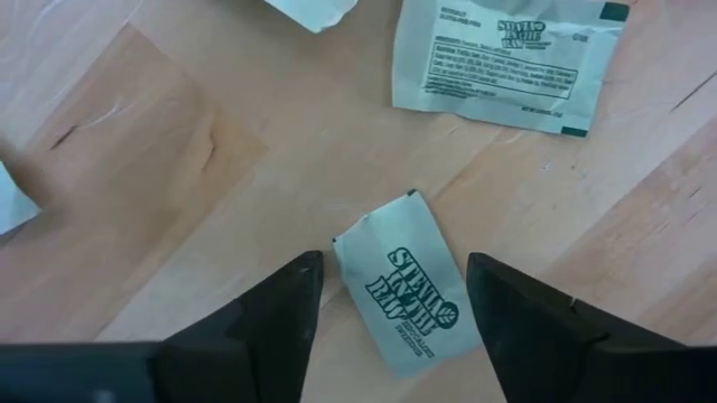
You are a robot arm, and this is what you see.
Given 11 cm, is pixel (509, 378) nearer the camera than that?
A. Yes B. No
A
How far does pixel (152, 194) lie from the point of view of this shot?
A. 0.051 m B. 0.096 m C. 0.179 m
B
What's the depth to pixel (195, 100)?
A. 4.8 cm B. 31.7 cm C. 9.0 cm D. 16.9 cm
C
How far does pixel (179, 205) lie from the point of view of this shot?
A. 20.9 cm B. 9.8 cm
B
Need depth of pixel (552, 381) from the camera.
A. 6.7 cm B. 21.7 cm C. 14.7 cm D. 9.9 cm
A
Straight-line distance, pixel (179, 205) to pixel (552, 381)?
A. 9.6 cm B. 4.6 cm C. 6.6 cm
A
